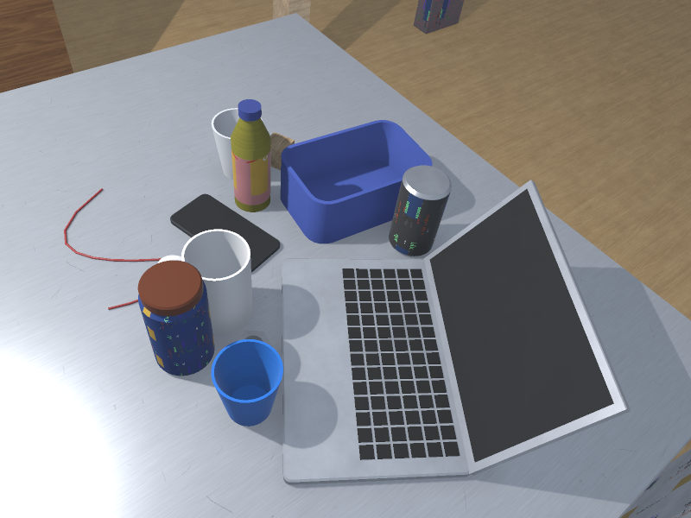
[INFO] lens-to-jar @ (177, 317) distance: 22.6 in
[INFO] point (677, 476) depth from viewpoint: 31.5 in
[INFO] 3D dist the can @ (419, 210) to the laptop @ (440, 355): 7.4 in
[INFO] true distance point (502, 116) to the bin @ (346, 175): 61.0 in
